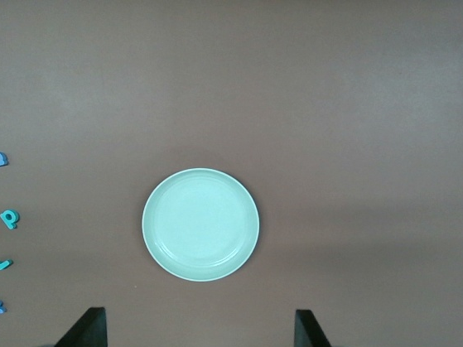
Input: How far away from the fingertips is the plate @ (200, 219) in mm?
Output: 399 millimetres.
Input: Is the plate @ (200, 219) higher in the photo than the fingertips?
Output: Yes.
